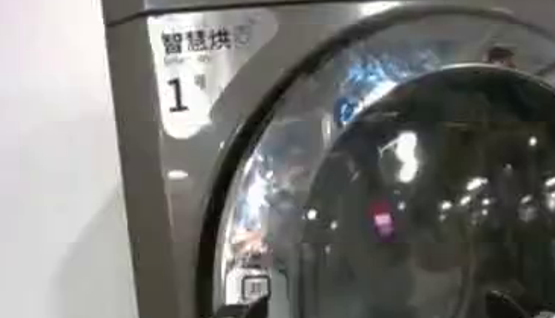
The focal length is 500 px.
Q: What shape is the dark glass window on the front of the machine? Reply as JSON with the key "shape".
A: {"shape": "round"}
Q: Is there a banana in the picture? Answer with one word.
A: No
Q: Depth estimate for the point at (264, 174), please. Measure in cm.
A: 51.2 cm.
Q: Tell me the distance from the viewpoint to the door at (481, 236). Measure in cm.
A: 56.5 cm.
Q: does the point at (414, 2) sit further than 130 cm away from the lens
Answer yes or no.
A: No.
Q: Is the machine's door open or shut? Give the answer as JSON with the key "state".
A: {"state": "shut"}
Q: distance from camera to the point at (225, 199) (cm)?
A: 51.3 cm.
